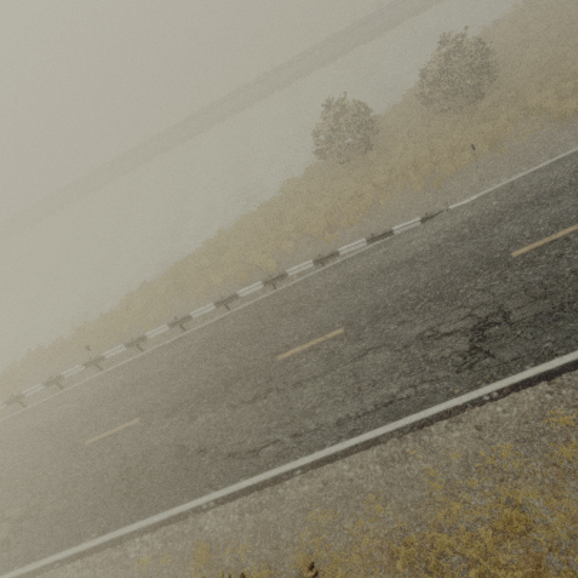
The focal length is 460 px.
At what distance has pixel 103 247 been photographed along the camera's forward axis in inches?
1231

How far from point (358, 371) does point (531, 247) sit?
6.02 metres

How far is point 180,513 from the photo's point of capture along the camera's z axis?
11.8m

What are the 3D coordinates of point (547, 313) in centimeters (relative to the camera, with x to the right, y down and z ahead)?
(623, 58, 1181)

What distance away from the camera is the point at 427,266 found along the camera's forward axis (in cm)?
1474

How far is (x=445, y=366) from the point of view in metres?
11.9

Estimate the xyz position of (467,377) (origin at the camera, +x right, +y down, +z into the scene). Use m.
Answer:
(4.20, 2.11, 11.42)

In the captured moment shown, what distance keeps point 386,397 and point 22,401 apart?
15578mm

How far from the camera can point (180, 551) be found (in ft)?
36.7

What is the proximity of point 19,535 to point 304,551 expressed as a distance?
30.8 feet

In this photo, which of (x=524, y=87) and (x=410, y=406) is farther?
(x=524, y=87)

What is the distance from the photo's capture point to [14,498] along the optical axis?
14.6 meters

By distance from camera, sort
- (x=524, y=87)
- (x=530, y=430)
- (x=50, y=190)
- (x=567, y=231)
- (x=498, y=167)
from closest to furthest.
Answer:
1. (x=530, y=430)
2. (x=567, y=231)
3. (x=498, y=167)
4. (x=524, y=87)
5. (x=50, y=190)

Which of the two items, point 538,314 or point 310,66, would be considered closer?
point 538,314

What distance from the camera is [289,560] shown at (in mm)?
10049

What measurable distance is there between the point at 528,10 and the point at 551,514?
93.2 ft

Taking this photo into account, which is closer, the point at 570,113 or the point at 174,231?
the point at 570,113

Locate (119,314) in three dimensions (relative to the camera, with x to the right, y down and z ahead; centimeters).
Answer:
(-816, 121, 2113)

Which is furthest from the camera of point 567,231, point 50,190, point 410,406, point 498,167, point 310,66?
point 50,190
